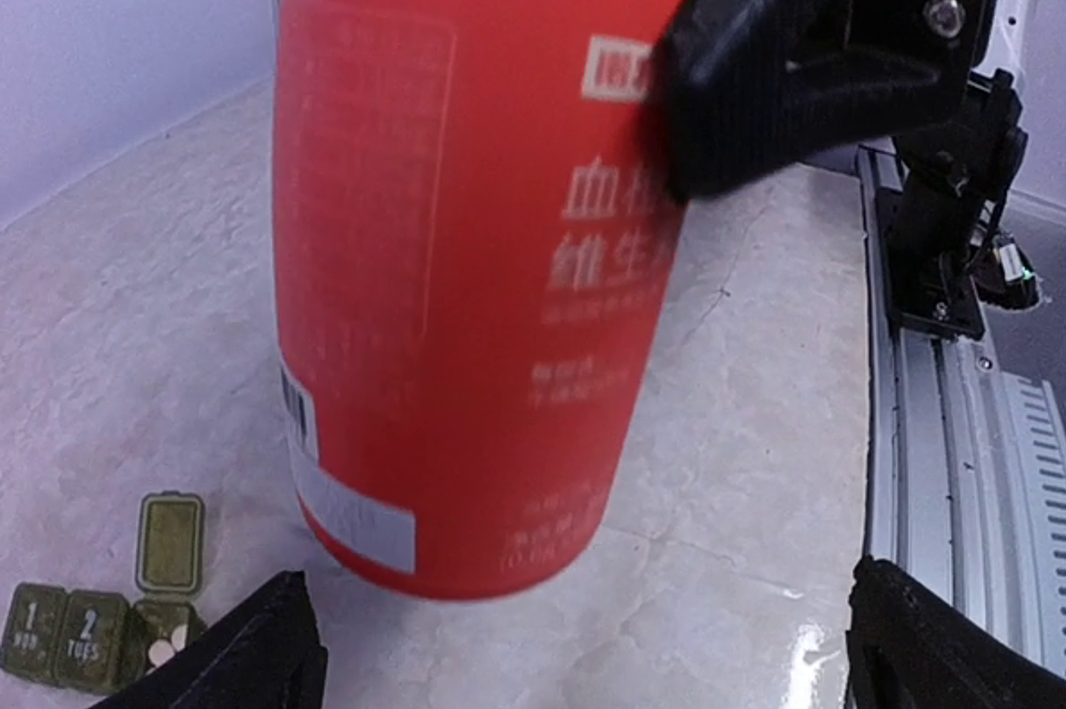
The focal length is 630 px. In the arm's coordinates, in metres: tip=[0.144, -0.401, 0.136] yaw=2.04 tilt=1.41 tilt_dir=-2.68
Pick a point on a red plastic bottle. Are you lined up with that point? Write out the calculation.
Red plastic bottle: at (475, 224)
Spot straight below the gripper: (583, 609)
Offset right in the picture ≈ -0.012 m
Offset up in the picture ≈ 0.001 m
Picture right, in the arm's axes = (cos(yaw), sin(yaw)) = (cos(2.04), sin(2.04)) = (-0.452, 0.892)
Picture up, in the arm's axes = (-sin(yaw), cos(yaw)) = (-0.892, -0.452)
Move = offset right × picture right + offset up × picture up = -0.012 × (-0.452, 0.892) + 0.001 × (-0.892, -0.452) = (0.005, -0.011) m
Goal = tip + move = (0.144, -0.401) + (0.005, -0.011) = (0.149, -0.412) m
Distance to move = √(0.005² + (-0.011)²) = 0.012 m
Lined up (within 0.02 m)? 0.012 < 0.02, so yes
